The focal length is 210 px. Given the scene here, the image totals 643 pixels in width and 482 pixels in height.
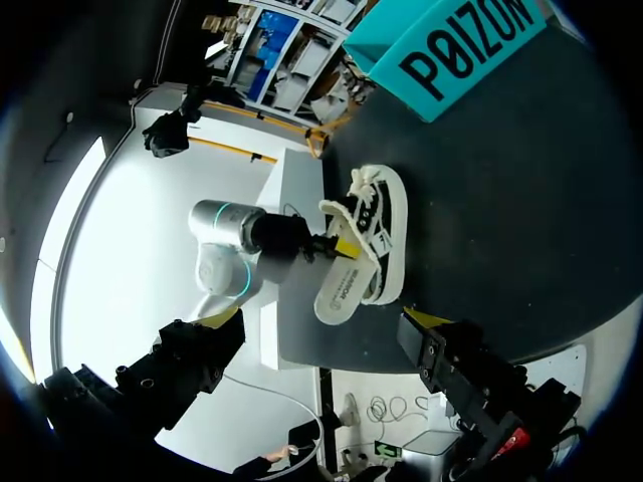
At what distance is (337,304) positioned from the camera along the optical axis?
0.980 feet

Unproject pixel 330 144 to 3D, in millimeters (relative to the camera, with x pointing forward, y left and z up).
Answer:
(690, -25, 329)

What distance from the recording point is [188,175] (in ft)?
5.53

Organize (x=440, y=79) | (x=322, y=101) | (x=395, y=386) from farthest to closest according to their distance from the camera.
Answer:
(x=322, y=101) > (x=395, y=386) > (x=440, y=79)

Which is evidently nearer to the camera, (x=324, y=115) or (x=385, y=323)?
(x=385, y=323)

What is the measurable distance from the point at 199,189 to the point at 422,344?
207.0 cm

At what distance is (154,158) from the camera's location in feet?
5.10

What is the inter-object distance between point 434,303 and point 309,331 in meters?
0.40

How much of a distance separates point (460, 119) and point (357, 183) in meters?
0.22

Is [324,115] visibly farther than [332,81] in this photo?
Yes

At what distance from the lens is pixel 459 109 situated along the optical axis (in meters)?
0.26

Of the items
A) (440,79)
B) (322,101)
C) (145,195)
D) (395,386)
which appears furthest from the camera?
(322,101)

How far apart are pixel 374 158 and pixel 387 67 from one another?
239mm

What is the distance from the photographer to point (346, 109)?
211.8cm

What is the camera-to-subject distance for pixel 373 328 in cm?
35.9

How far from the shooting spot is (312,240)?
1.172 feet

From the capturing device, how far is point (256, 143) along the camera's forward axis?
219.6cm

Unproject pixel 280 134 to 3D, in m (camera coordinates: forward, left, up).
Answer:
(2.184, 0.480, 1.192)

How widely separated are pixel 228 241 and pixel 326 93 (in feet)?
7.51

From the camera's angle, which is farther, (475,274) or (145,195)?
(145,195)

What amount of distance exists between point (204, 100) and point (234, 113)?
394mm

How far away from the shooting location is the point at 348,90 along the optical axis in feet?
5.17

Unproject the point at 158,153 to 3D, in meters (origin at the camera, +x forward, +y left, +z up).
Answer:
(1.175, 1.273, 0.661)
